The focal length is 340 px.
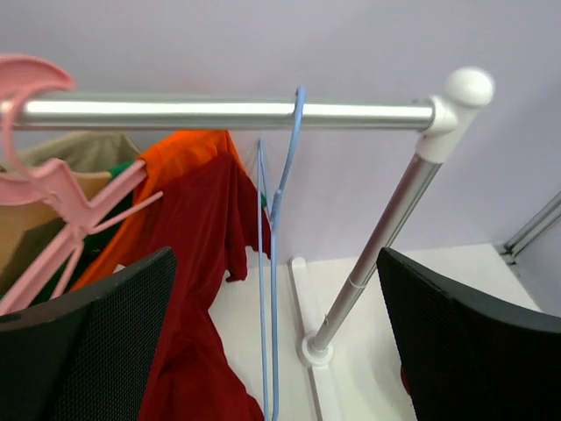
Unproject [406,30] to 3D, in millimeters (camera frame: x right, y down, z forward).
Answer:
(143, -211, 389)

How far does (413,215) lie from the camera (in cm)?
67.2

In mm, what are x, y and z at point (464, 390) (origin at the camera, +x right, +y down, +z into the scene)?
(44, 42, 81)

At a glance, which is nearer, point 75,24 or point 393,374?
point 75,24

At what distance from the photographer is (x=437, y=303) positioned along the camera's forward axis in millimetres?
94

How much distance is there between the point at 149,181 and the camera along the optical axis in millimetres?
291

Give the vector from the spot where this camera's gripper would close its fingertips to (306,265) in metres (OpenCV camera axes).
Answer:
(0.053, 0.088, 0.564)

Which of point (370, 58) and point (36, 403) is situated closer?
point (36, 403)

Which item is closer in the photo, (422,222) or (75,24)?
(75,24)

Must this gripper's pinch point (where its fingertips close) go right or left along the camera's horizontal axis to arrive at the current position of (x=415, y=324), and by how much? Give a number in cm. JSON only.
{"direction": "right", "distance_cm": 4.5}

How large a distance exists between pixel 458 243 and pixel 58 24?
82.8cm

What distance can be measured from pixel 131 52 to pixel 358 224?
468mm

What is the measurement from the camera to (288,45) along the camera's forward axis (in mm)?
374

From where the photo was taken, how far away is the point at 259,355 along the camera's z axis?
1.884ft

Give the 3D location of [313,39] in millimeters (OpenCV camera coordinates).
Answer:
(35, -193, 375)

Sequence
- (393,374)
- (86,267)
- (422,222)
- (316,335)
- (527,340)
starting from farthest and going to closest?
(422,222)
(393,374)
(316,335)
(86,267)
(527,340)

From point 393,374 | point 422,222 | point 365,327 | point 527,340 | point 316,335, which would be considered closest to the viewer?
point 527,340

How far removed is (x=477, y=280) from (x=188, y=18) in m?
0.753

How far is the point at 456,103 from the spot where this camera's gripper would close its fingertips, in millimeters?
155

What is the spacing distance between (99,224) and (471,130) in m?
0.533

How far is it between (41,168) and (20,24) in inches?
8.14

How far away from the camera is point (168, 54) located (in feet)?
1.162

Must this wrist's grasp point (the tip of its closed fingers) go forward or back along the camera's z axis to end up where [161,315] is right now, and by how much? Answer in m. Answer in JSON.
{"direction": "back", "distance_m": 0.018}

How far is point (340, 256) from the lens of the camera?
2.399 ft

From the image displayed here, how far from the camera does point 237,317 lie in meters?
0.613

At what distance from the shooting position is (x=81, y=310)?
3.14 inches

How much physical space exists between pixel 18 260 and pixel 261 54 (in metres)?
0.298
